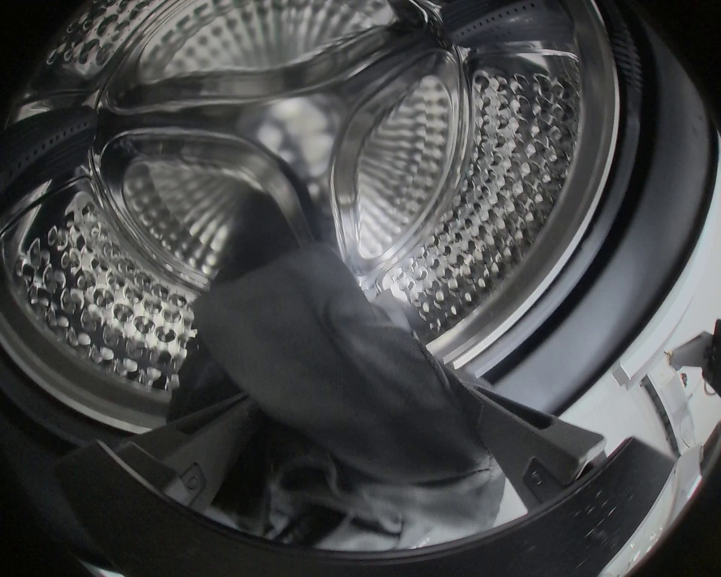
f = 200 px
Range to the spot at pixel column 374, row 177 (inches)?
9
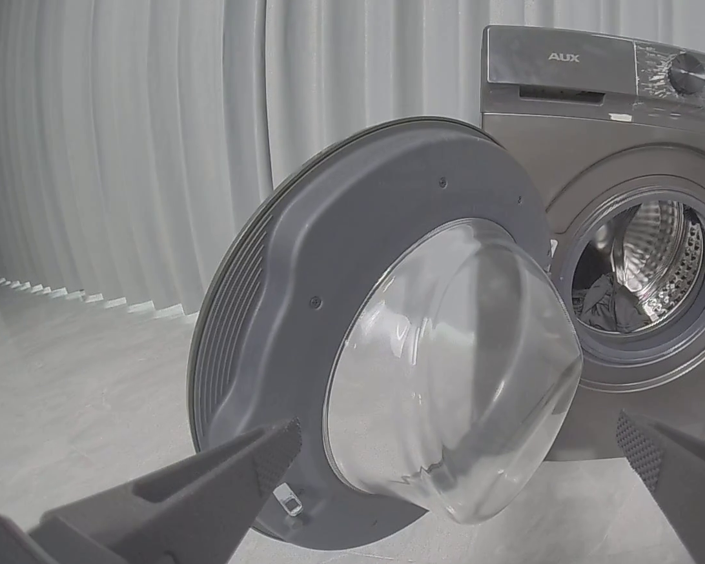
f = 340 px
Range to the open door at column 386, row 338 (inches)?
9
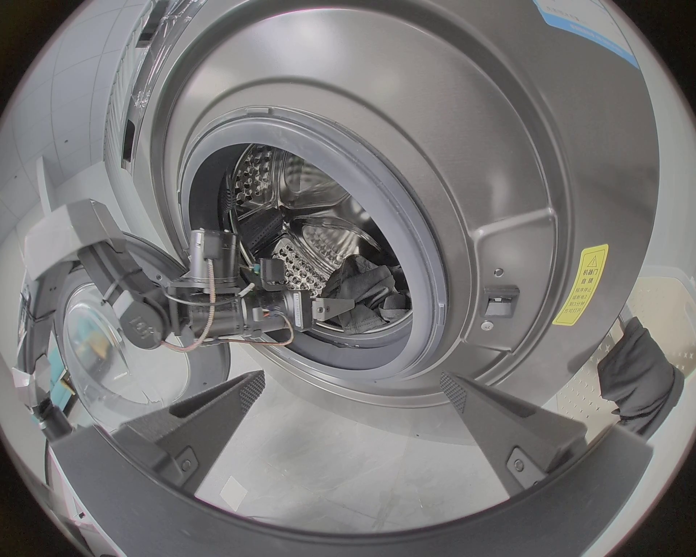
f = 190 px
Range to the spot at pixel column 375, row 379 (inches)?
9
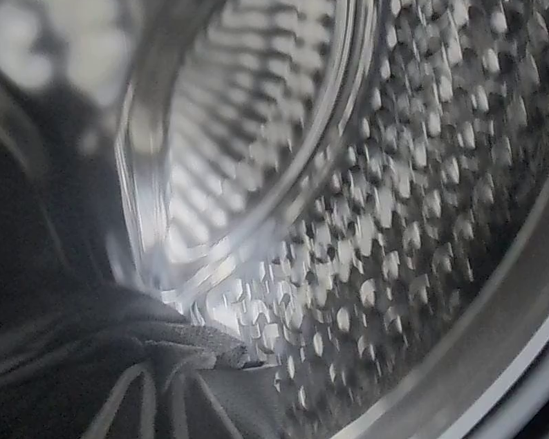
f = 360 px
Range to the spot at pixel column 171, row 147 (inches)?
9
